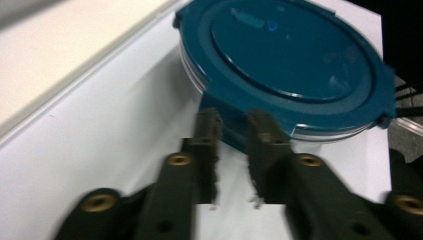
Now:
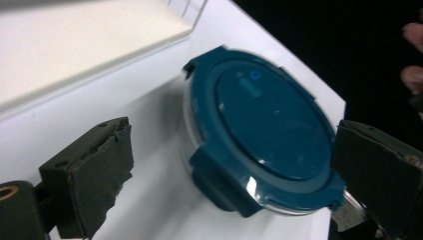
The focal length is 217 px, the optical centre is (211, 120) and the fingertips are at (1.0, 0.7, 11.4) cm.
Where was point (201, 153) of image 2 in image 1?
[206, 98]
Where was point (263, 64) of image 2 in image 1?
out of view
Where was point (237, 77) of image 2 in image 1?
[233, 14]
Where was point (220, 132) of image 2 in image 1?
[225, 73]
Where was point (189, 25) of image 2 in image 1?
out of view
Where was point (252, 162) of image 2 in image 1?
[270, 94]
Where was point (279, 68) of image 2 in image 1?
out of view
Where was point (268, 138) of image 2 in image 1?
[283, 65]
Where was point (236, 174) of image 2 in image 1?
[251, 110]
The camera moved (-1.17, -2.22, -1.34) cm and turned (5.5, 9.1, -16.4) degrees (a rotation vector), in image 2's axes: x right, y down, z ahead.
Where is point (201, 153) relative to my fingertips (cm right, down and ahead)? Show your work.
Match in image 1: (206, 98)
Lens distortion: small
With the camera's turn undone = (206, 98) rotated by (-5.5, -9.1, 16.4) degrees = (175, 113)
Disparity in y = 113 - 153 = -40 px
Pixels from centre = 113 - 120 = -7 px
Depth = (focal length * move down - pixels from centre * move ahead) / disparity = (217 * (-2.22) - (-7) * (-1.34)) / (-40) = (-481.74 - 9.38) / (-40) = -491.12 / (-40) = 12.3 cm
Right of the camera = (x - centre x) * depth / focal length = (201 - 211) * 12.3 / 217 = -0.6 cm
Down from the camera = (y - centre y) * depth / focal length = (153 - 120) * 12.3 / 217 = 1.9 cm
From the fingertips = (right, down, depth) - fingertips = (-0.6, 1.9, 12.3) - (1.0, 0.7, 11.4) = (-1.6, 1.2, 0.9) cm
Would the fingertips close on that exact spot? maybe
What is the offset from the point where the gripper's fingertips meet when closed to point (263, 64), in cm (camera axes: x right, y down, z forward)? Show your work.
Match in image 1: out of view, so can't triangulate
Estimated depth ~ 21.0 cm
Right of the camera = (x - centre x) * depth / focal length = (263 - 211) * 21.0 / 217 = 5.0 cm
Down from the camera = (y - centre y) * depth / focal length = (64 - 120) * 21.0 / 217 = -5.4 cm
From the fingertips = (right, down, depth) - fingertips = (5.0, -5.4, 21.0) - (1.0, 0.7, 11.4) = (4.0, -6.1, 9.6) cm
Would the fingertips close on that exact spot? no
